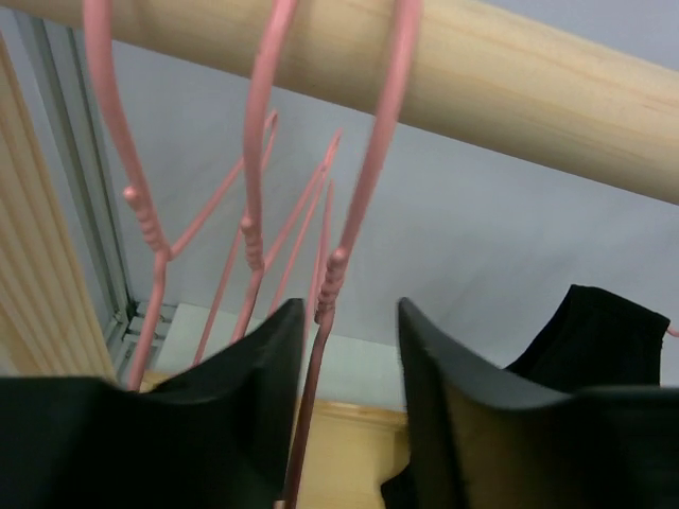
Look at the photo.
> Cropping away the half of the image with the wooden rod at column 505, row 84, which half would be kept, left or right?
left
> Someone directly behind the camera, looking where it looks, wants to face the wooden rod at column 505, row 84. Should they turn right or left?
right
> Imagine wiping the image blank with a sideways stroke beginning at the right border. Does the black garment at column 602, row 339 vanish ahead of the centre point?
yes
